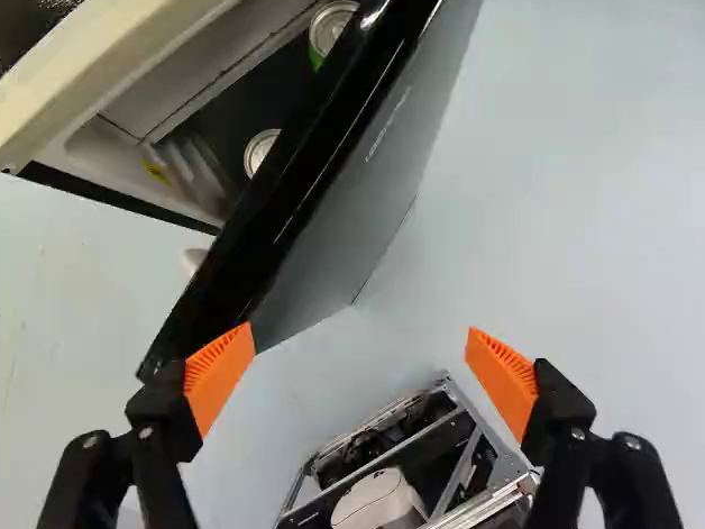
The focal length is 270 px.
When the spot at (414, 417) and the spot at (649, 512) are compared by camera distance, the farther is the spot at (414, 417).
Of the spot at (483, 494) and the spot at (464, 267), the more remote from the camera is the spot at (464, 267).
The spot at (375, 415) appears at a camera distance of 33 inches.
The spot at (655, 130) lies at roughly 35 inches from the camera.
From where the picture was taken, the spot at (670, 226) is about 33 inches away.
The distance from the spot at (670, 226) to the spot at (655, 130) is 13 inches.
